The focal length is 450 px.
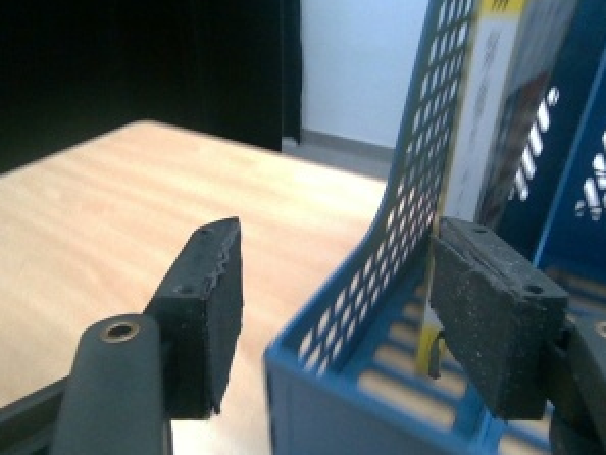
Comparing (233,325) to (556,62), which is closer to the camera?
(233,325)

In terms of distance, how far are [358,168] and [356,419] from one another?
1812 millimetres

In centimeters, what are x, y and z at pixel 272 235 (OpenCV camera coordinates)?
(-2.8, 0.7, 40.4)

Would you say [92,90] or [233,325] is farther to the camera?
[92,90]

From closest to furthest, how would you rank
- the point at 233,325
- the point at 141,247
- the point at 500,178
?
the point at 233,325, the point at 500,178, the point at 141,247

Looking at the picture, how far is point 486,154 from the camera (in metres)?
0.193

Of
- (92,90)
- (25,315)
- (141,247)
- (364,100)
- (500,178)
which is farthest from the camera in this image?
(364,100)

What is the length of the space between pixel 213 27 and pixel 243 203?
1.201 metres

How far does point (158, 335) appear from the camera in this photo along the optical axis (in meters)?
0.065

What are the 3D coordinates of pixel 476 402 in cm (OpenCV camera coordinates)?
(10.0, 10.1, 25.5)

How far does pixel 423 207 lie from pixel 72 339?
0.266m

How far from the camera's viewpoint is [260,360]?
287 millimetres

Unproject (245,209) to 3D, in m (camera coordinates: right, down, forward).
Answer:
(-0.057, -0.018, 0.443)

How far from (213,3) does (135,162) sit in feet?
3.531

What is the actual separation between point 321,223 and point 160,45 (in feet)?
4.444

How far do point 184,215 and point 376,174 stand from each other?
5.007ft

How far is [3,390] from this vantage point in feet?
0.879

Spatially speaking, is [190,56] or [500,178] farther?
[190,56]

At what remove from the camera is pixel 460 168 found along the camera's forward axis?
0.663 feet

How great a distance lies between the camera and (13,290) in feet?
1.131

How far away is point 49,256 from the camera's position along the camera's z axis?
0.383 metres

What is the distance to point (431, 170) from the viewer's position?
0.326 meters

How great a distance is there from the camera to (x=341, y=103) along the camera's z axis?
1.934 meters
